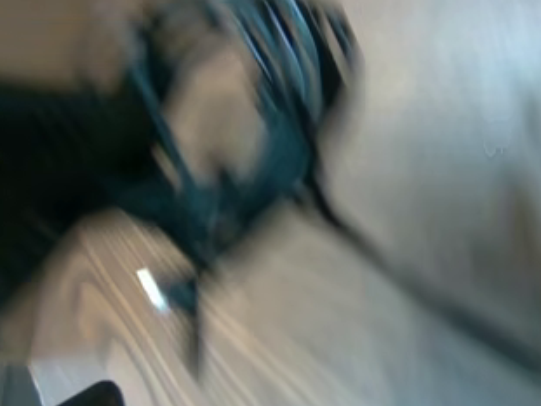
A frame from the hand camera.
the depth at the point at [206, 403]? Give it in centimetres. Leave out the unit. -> 37.0
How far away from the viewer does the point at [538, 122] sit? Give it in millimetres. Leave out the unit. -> 181
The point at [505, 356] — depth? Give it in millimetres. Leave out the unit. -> 182
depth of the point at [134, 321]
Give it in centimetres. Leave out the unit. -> 49.6
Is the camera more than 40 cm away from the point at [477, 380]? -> Nope.
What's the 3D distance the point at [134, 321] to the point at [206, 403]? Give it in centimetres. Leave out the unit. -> 14.8
